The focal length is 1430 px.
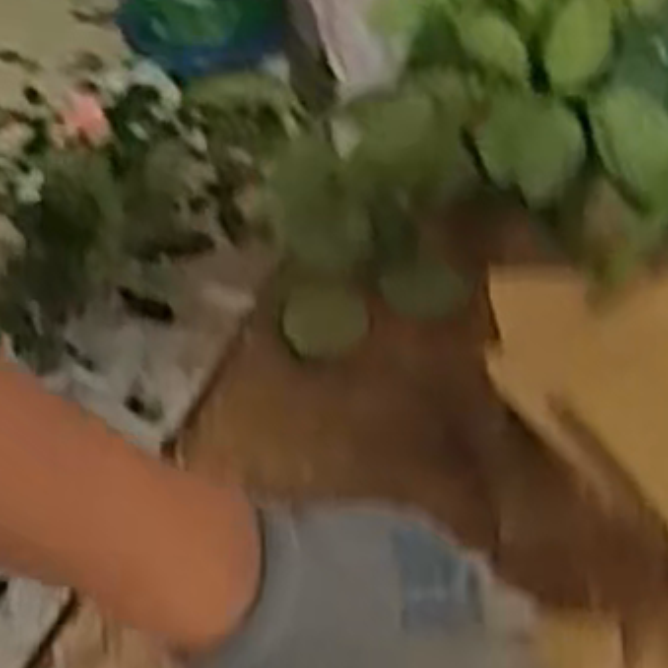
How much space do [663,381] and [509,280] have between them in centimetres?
9.1

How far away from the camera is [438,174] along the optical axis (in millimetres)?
814

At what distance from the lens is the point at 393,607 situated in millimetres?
470

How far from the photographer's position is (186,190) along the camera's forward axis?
1.876 m

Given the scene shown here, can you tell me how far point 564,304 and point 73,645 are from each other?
28.1 centimetres

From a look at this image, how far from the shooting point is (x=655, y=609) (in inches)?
27.50

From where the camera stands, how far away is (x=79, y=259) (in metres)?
1.320

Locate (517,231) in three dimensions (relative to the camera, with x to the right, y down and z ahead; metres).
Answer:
(0.100, -0.056, 0.802)

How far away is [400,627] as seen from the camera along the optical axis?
0.468 metres

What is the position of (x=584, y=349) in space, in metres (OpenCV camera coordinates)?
(0.114, 0.008, 0.662)

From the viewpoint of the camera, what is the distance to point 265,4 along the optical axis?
6.035 ft

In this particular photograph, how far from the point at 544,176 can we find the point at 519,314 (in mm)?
124

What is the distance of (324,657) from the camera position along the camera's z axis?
45.5cm

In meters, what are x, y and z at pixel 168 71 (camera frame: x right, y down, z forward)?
(-0.228, -0.357, 1.973)

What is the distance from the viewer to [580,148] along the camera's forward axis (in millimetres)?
756

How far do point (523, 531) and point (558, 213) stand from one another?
7.13 inches
